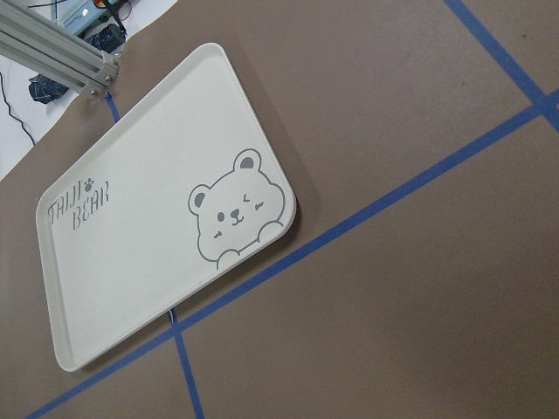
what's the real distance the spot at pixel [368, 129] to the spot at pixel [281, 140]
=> Approx. 3.5 in.
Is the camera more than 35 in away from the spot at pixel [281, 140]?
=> No.
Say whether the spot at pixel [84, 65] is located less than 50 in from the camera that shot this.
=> Yes.
